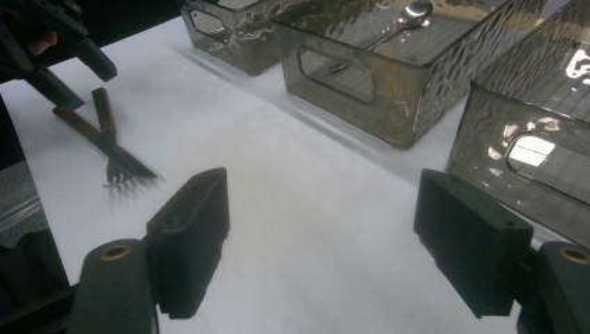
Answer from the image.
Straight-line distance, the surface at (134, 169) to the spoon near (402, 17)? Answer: 35.8cm
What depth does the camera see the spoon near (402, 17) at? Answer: 38.1cm
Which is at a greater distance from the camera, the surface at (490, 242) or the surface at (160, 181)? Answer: the surface at (160, 181)
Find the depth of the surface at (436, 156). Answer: 23.8cm
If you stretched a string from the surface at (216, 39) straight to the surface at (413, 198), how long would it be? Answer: 29.2cm
